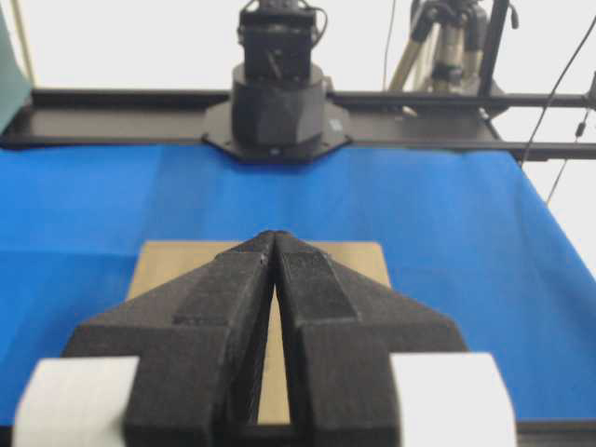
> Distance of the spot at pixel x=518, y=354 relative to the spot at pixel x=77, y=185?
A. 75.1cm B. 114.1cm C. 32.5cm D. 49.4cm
D
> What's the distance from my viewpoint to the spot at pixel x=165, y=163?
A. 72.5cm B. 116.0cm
A
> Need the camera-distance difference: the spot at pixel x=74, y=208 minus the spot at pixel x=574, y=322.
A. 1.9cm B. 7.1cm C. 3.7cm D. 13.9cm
D
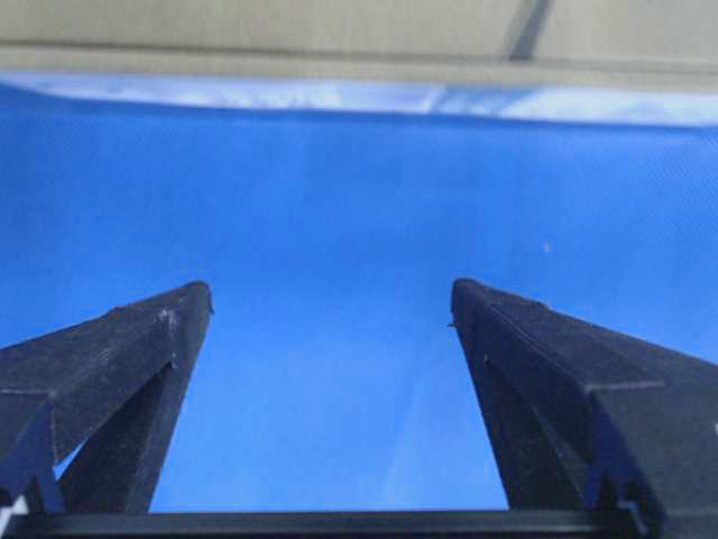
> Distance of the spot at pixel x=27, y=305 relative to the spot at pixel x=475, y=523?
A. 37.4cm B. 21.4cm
B
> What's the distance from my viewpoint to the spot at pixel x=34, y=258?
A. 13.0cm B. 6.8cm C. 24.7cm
C
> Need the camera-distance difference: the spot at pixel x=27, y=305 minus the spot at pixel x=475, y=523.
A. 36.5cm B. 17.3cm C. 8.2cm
B
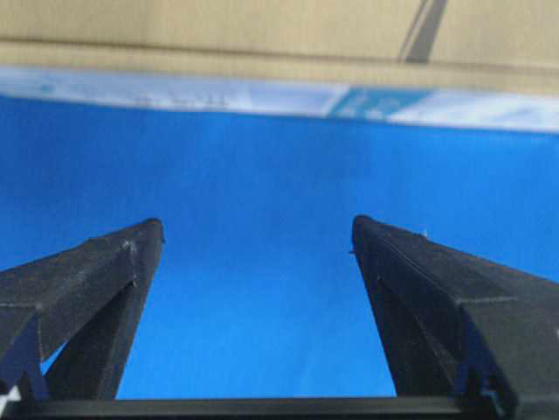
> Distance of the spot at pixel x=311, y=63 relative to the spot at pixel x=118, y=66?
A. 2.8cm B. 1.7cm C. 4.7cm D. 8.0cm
C
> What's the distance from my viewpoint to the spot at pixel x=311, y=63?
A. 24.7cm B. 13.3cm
B
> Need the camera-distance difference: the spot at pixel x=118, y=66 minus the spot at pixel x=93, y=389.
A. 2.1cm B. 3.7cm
A
